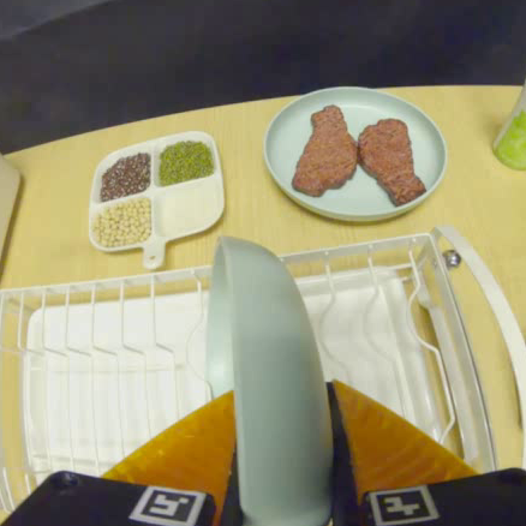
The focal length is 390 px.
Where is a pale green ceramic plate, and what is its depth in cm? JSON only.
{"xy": [358, 201], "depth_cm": 40.7}
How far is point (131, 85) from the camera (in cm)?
53.5
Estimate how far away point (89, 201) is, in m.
0.435
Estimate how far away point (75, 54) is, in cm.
45.1
